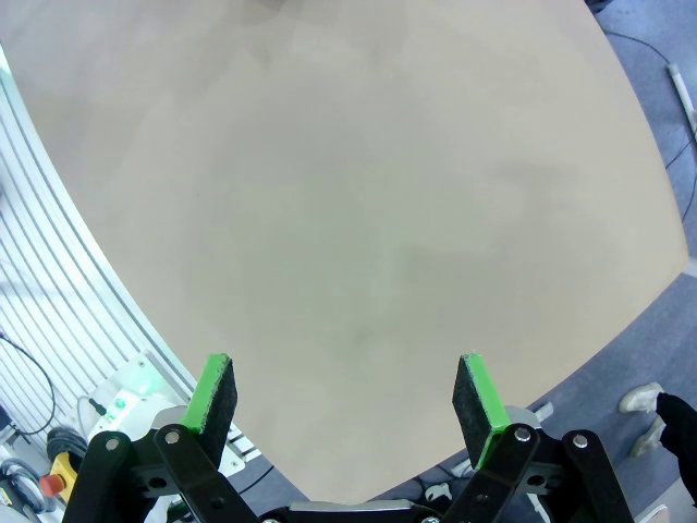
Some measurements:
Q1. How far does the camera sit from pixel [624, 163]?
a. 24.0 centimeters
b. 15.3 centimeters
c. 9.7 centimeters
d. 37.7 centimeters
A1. d.

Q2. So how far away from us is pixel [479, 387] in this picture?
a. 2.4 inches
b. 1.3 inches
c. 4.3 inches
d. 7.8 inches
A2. c.

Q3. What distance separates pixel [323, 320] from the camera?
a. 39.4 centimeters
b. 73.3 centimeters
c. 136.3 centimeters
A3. a.

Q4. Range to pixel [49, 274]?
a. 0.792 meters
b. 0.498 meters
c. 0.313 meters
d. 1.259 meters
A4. b.

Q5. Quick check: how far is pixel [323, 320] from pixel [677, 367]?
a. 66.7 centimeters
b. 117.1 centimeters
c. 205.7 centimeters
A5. c.

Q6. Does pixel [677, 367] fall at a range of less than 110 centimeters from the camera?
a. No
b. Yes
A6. a.

